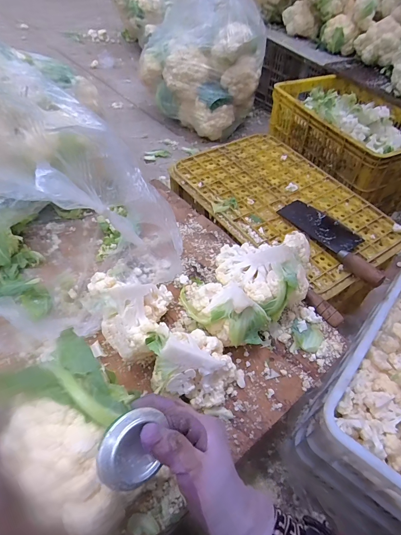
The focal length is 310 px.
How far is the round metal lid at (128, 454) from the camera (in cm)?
25.6
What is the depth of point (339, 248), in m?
0.624
